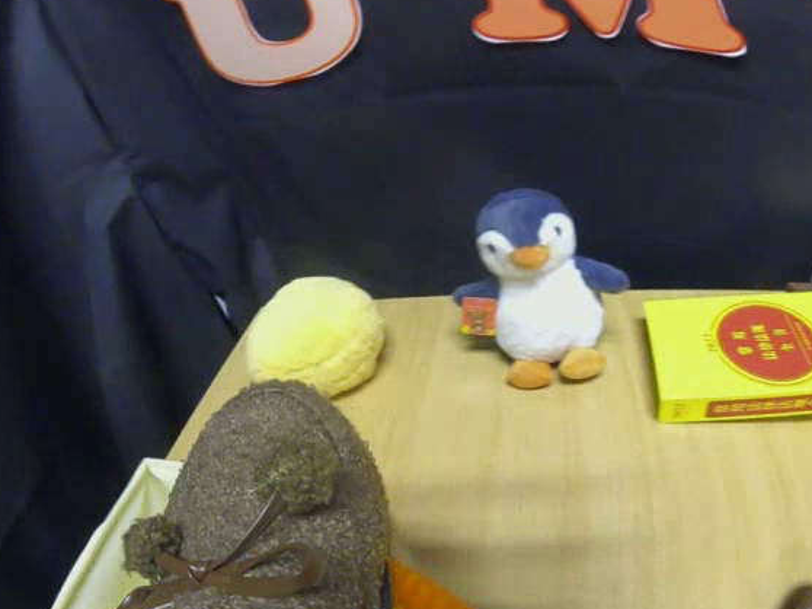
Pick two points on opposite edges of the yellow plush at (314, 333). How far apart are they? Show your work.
Actual size: about 15.3 cm
Edge pixels: (252, 321), (384, 348)
Apparent size = sqrt((384 - 252)^2 + (348 - 321)^2) = 135 px
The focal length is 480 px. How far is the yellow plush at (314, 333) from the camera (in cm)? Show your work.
Distance from the camera = focal length * actual size / apparent size = 480 * 15.3 / 135 = 54.4 cm
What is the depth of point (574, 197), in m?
0.579
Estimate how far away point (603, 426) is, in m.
0.434
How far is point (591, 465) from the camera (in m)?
0.406
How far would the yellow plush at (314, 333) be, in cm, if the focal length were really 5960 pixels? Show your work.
Distance from the camera = focal length * actual size / apparent size = 5960 * 15.3 / 135 = 675.5 cm
